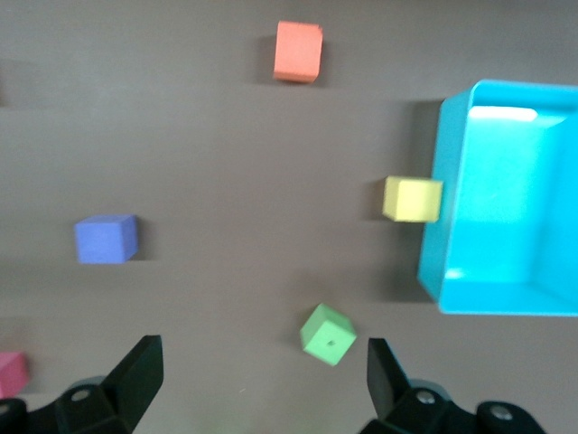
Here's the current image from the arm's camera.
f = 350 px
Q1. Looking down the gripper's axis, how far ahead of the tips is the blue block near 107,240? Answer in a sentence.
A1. Projected onto the approach axis, the distance from the fingertips to the blue block near 107,240 comes to 337 mm.

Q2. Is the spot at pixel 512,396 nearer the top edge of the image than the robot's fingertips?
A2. No.

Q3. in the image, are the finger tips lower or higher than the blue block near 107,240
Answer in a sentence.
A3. The finger tips are lower in the image.

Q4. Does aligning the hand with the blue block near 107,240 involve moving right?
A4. No.

